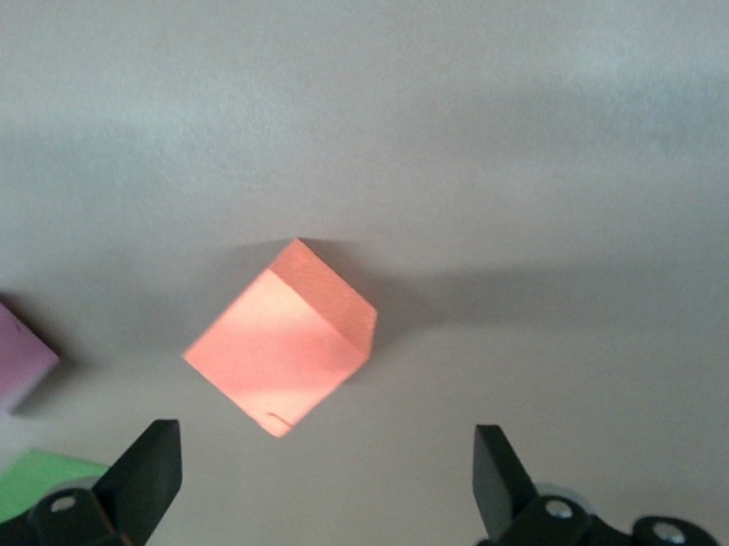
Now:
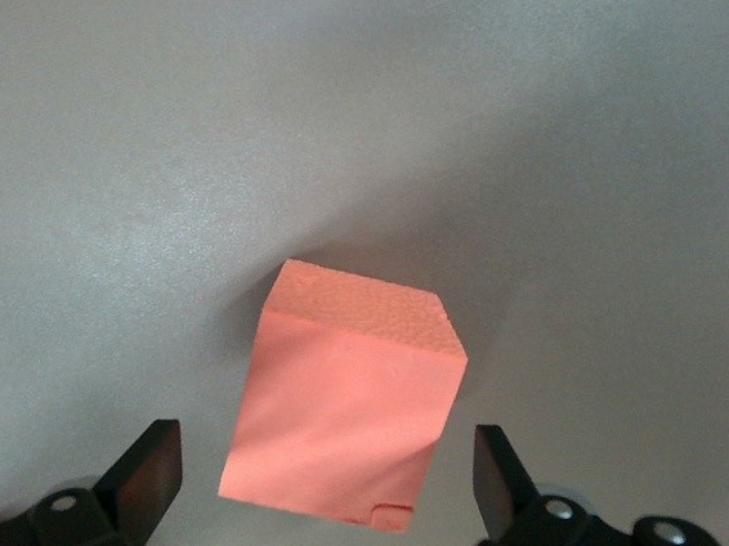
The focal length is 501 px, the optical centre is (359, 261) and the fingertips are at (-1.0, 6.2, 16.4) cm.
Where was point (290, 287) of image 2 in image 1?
[289, 260]
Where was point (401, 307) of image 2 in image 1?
[349, 307]
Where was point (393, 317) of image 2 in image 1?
[340, 311]
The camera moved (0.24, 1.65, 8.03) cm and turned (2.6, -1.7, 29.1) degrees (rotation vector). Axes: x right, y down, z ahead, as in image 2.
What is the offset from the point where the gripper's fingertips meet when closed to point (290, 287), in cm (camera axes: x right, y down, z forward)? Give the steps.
Same point in image 1: (289, 260)
Lens distortion: small
With the camera's turn undone = (289, 260) rotated by (-2.6, 1.7, -29.1) degrees = (317, 312)
Shift in x = 317 - 290 = 27 px
Pixels from centre = 317 - 359 = -42 px
Depth = (focal length × move right - pixels from centre × move ahead) / shift = (501 × 0.24 - (-42) × 8.03) / 27 = (120.24 - (-337.26)) / 27 = 457.5 / 27 = 16.9 cm
Right of the camera = (x - centre x) × depth / focal length = (290 - 359) × 16.9 / 501 = -2.3 cm
Down from the camera = (y - centre y) × depth / focal length = (287 - 261) × 16.9 / 501 = 0.9 cm
From the fingertips = (right, down, depth) - fingertips = (-2.3, 0.9, 16.9) - (-1.0, 6.2, 16.4) = (-1.3, -5.3, 0.5) cm
Between the fingers? no
